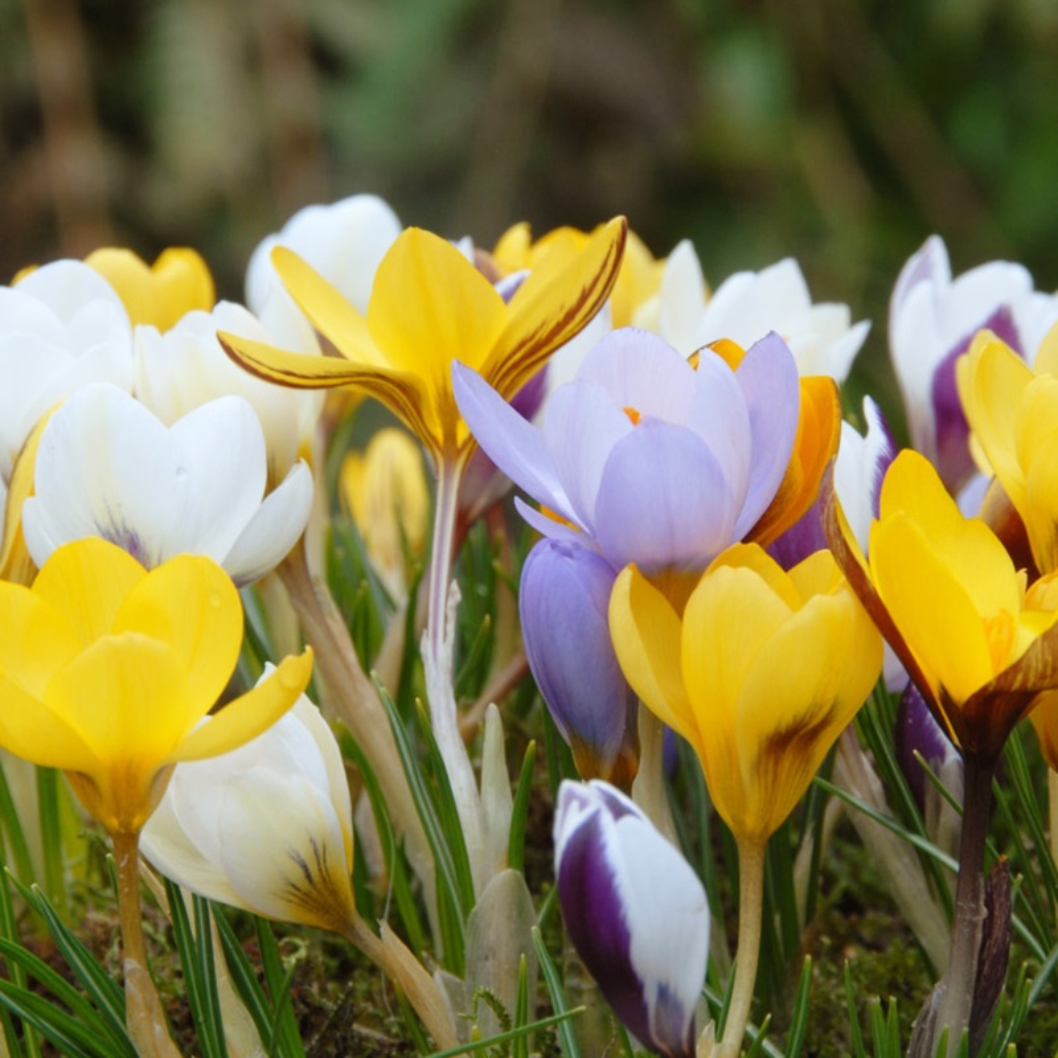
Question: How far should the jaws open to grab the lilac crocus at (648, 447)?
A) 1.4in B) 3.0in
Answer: A)

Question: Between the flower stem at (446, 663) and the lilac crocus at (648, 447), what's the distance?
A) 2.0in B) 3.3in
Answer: A)

